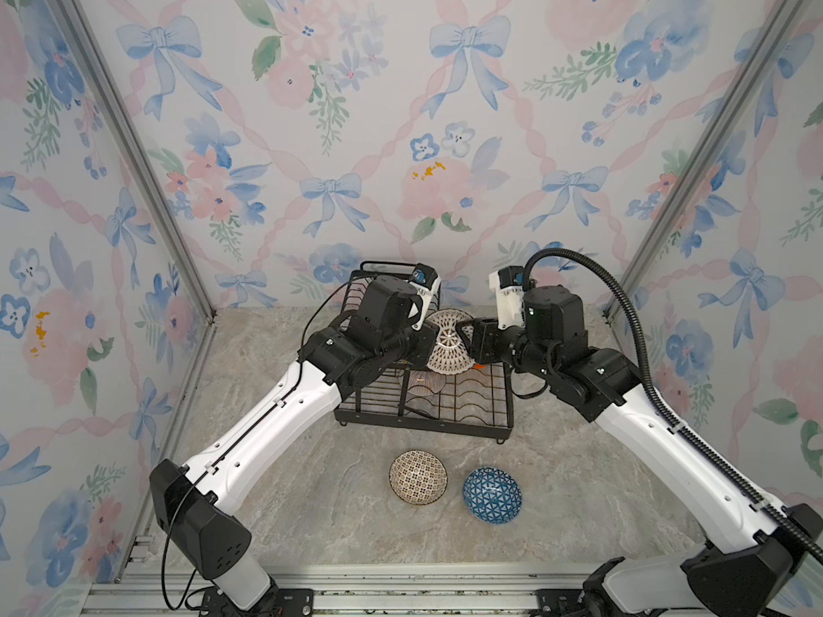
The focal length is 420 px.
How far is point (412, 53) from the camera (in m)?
0.79
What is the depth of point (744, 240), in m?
0.82
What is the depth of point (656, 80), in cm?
81.0
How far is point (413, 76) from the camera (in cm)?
81.4
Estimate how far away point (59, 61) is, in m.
0.71
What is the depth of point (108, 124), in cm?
82.5
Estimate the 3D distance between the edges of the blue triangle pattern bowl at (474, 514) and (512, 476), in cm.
11.0
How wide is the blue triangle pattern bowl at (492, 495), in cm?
11.8
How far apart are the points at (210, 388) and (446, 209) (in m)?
0.73
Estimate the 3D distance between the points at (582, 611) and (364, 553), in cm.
39.9
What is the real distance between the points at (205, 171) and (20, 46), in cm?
34.5
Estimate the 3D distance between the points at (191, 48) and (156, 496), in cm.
78.5
